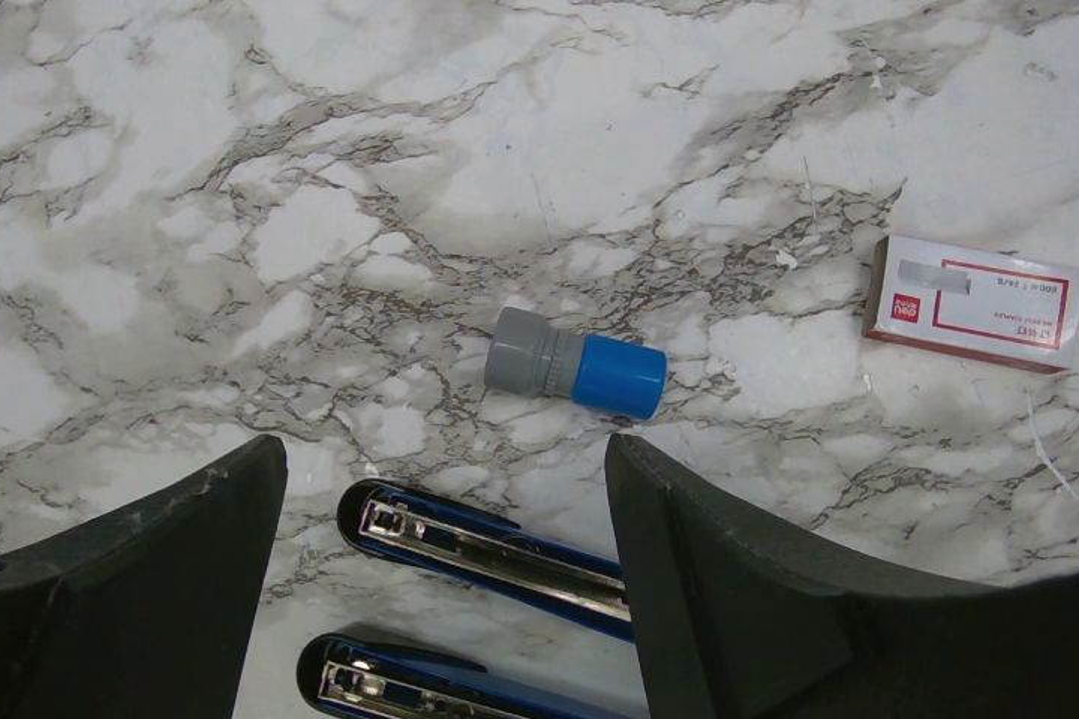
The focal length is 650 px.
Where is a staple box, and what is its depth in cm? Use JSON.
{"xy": [974, 298], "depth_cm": 24.0}
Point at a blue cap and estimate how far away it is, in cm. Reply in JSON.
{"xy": [621, 378], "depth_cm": 23.7}
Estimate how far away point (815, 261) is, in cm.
25.9
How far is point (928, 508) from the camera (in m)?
0.240
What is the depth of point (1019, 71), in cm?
26.2
